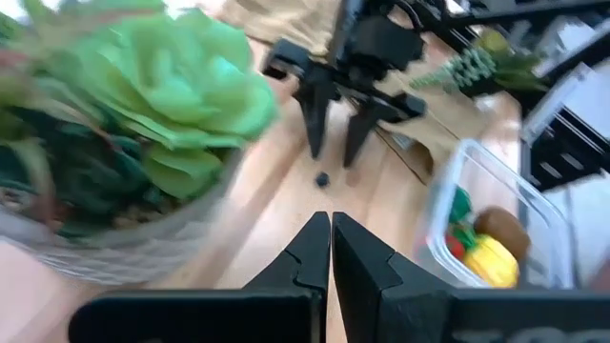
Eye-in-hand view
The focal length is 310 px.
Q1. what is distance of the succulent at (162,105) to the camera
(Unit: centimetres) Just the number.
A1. 12.5

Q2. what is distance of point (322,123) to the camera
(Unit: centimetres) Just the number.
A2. 31.5

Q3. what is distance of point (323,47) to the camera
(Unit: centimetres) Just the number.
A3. 42.2

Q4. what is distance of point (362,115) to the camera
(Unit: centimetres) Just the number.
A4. 31.7

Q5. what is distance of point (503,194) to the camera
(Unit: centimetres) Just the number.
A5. 45.4

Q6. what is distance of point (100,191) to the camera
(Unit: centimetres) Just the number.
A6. 11.1

